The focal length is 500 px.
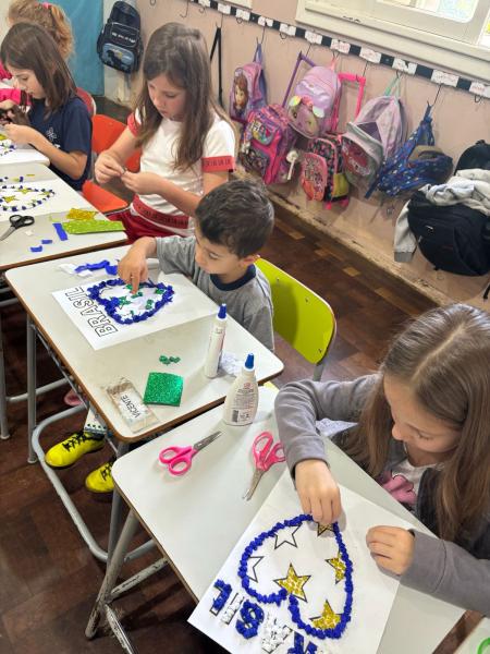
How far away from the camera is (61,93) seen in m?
2.03

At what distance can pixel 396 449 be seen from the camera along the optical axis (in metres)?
1.01

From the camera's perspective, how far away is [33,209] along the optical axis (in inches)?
63.5

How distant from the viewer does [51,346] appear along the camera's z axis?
1.14m

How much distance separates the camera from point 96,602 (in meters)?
1.23

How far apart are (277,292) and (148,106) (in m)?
0.84

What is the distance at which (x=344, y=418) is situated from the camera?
1072mm

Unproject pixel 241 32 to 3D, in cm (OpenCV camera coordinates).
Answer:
(-3, -204, 350)

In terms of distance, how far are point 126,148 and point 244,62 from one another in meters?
2.06

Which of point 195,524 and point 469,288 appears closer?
point 195,524

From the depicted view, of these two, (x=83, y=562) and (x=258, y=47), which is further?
(x=258, y=47)

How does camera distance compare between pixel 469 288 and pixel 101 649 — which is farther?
pixel 469 288

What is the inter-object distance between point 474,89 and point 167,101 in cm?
161

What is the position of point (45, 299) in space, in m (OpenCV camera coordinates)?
(-0.49, -0.07, 1.24)

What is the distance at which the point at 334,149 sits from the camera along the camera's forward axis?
2934 mm

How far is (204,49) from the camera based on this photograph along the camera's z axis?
158cm

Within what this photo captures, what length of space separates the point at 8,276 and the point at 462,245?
6.43 ft

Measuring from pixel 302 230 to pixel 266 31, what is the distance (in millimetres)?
1318

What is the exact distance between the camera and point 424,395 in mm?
798

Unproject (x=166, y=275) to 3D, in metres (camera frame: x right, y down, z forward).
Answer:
(-0.23, -0.15, 1.44)

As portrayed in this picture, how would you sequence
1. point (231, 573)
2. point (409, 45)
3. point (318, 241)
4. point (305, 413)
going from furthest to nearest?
1. point (318, 241)
2. point (409, 45)
3. point (305, 413)
4. point (231, 573)

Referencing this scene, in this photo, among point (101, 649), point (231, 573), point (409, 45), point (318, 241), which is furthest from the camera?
point (318, 241)

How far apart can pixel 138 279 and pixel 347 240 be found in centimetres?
223
